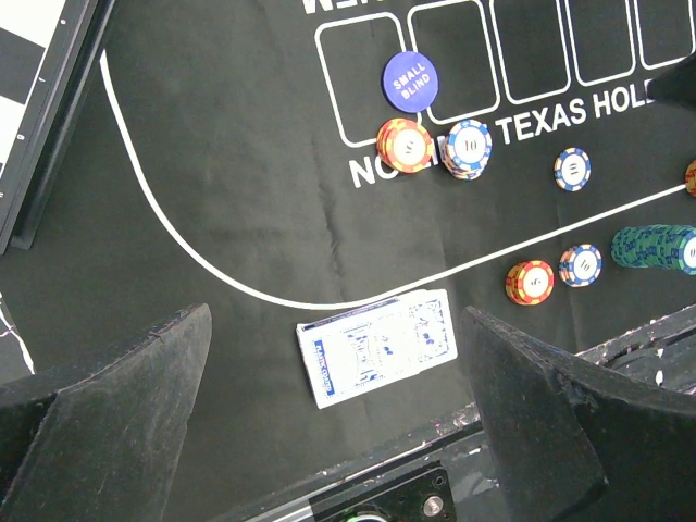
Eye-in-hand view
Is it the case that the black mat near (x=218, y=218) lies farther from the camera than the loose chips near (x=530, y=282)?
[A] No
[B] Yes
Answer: A
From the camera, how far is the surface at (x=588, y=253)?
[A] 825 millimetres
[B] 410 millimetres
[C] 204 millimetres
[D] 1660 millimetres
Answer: B
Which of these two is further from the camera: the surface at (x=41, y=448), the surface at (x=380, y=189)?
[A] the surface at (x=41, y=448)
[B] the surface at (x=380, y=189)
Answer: B
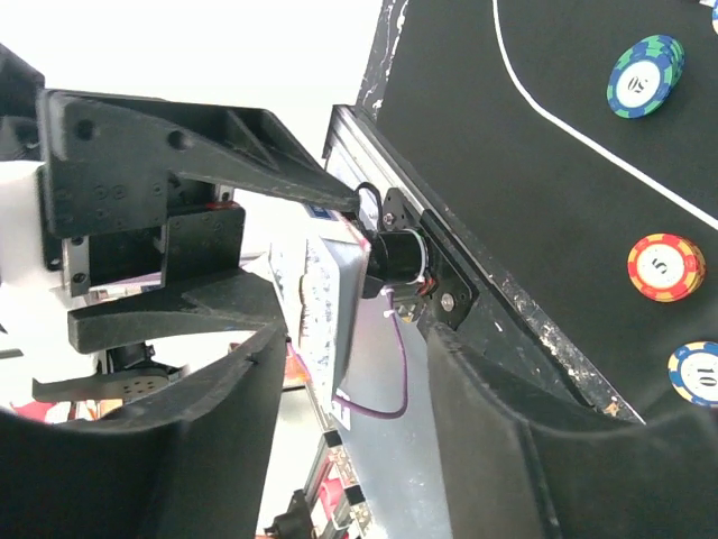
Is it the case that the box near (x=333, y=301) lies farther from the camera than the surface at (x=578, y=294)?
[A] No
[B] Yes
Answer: A
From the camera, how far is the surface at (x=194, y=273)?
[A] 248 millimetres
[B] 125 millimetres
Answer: A
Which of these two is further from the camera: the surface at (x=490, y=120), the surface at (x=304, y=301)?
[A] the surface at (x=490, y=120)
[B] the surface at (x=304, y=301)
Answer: A
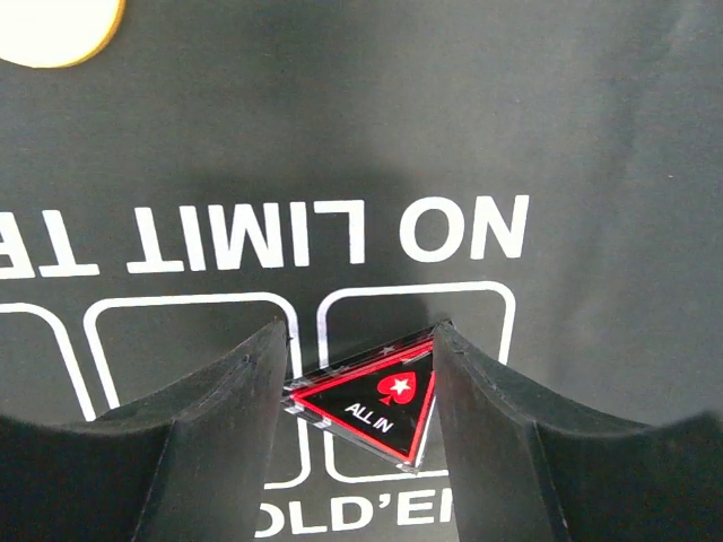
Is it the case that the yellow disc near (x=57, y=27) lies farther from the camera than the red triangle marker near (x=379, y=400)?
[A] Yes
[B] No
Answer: B
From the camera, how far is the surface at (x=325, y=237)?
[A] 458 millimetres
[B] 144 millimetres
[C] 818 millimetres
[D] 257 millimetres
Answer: B
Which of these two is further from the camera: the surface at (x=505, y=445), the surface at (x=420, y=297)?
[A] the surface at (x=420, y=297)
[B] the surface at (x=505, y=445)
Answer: A
